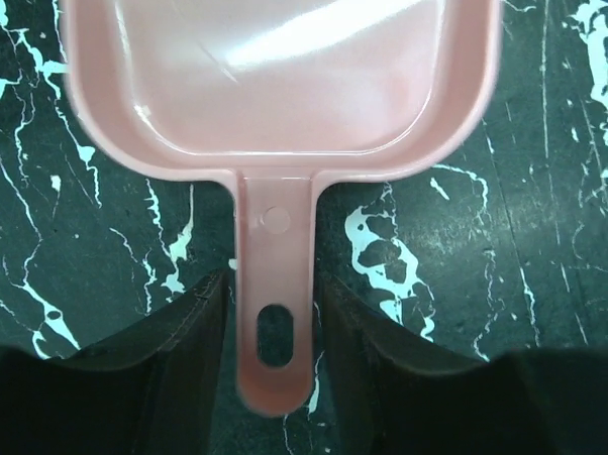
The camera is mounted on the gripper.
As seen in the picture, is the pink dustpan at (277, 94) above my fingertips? Yes.
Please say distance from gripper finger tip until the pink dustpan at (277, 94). The distance separating the pink dustpan at (277, 94) from the fingertips is 0.073 m.
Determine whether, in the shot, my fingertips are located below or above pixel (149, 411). In the shot, the fingertips are above pixel (149, 411).
